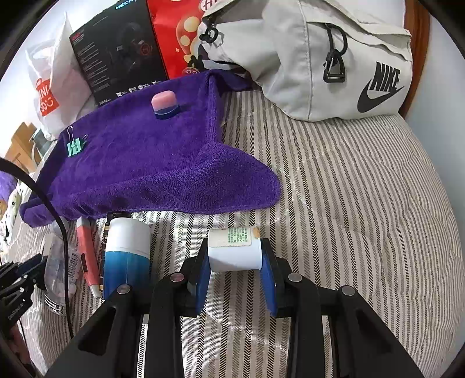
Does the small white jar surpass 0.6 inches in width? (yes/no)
yes
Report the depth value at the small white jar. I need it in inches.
3.9 inches
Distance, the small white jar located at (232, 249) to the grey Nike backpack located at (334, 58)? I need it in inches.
7.7 inches
